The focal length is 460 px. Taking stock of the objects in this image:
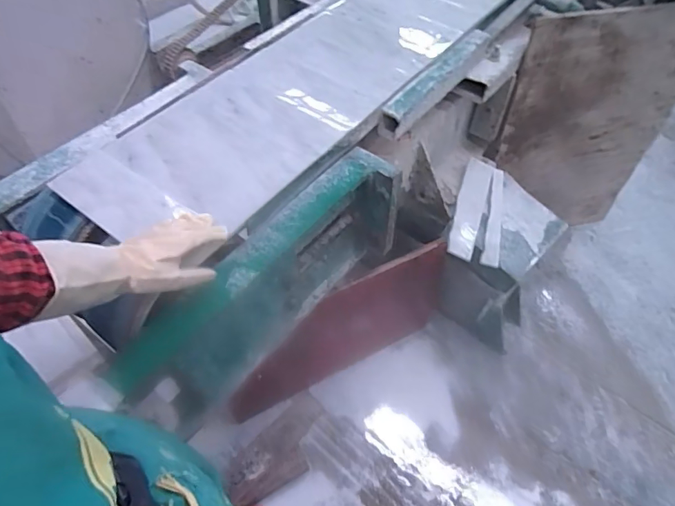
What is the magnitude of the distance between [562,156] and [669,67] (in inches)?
12.70

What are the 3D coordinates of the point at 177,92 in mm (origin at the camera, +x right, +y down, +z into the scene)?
(-315, -317, 913)

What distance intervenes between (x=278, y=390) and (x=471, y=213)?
68.9cm

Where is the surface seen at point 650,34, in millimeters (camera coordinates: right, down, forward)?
(752, -525, 1115)

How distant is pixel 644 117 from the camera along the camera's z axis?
1.30 m

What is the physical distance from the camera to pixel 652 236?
5.193 ft

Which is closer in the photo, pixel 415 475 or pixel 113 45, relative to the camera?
pixel 415 475

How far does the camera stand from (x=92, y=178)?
75.7 centimetres

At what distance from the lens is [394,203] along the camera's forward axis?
33.73 inches

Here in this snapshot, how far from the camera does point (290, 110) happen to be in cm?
83.4

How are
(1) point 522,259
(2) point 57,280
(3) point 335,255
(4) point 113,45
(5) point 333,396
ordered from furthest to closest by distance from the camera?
(4) point 113,45
(5) point 333,396
(1) point 522,259
(3) point 335,255
(2) point 57,280

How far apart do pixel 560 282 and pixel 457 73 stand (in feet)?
2.80

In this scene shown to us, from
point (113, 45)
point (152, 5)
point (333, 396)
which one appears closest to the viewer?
point (333, 396)

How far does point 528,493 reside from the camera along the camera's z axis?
44.89 inches

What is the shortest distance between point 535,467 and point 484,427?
15.0 centimetres

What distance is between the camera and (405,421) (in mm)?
1220

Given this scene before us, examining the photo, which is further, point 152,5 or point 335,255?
point 152,5

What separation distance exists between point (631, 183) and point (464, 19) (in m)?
1.10

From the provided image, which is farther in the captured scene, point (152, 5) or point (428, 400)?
point (152, 5)

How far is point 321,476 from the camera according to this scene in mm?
1159

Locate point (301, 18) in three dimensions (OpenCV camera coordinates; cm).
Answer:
(-7.9, -52.3, 103.2)

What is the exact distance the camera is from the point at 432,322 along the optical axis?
139.3 cm

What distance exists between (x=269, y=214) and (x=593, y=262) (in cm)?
125.0
